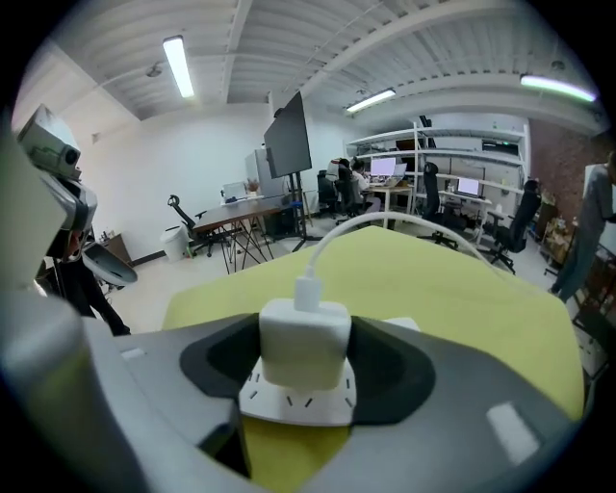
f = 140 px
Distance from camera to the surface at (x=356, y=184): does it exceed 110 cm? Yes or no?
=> yes
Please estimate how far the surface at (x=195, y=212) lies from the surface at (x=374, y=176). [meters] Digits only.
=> 3.631
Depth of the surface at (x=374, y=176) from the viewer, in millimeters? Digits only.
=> 2659
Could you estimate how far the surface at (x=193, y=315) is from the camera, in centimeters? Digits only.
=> 18.3
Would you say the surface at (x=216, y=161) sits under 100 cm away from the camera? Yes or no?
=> no
